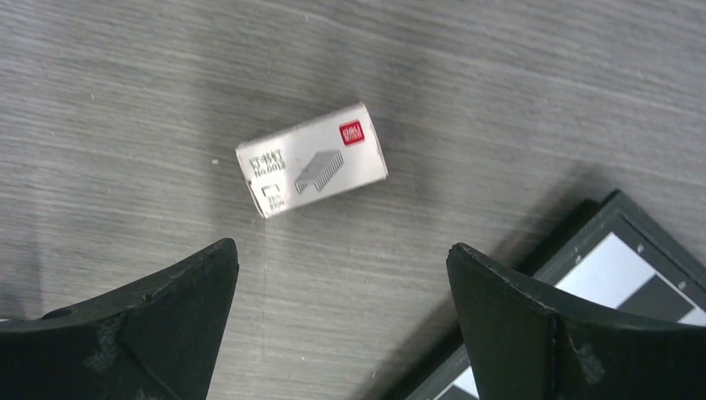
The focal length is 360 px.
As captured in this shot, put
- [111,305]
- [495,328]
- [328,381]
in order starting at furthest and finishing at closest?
[328,381] → [495,328] → [111,305]

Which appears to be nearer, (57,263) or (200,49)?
(200,49)

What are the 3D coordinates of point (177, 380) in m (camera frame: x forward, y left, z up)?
(0.096, 0.046, -0.047)

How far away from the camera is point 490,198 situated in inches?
6.85

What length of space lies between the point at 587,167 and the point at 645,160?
0.096 feet

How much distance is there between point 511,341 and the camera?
0.300 ft

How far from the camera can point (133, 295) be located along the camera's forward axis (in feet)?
0.283

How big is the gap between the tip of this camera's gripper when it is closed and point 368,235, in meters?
0.031

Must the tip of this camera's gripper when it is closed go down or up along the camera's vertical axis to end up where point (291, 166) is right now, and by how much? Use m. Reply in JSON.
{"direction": "up", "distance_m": 0.033}

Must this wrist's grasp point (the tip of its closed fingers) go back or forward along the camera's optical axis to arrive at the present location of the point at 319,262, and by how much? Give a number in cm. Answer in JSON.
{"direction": "forward", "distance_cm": 3.2}

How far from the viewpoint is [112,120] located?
0.488 ft

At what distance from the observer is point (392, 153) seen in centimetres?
16.2

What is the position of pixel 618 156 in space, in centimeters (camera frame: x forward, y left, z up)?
(17.0, -12.9, 2.3)

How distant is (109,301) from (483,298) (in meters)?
0.100

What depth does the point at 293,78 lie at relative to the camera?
0.148 m

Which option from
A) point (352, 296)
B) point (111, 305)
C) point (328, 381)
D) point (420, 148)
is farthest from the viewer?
point (328, 381)

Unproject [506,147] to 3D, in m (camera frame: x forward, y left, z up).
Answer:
(0.165, -0.073, 0.026)

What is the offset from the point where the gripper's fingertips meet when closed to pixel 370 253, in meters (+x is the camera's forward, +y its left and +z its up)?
(0.032, -0.014, -0.007)

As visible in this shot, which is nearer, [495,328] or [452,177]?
[495,328]

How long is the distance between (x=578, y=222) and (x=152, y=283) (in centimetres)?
19.0

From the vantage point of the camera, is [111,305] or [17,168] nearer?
[111,305]

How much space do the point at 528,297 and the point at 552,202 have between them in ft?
0.365

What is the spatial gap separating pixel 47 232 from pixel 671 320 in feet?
1.018

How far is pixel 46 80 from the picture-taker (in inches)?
5.57

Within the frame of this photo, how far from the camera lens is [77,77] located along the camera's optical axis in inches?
5.59

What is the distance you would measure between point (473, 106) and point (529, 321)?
0.103 meters

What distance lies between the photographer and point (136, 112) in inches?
5.84
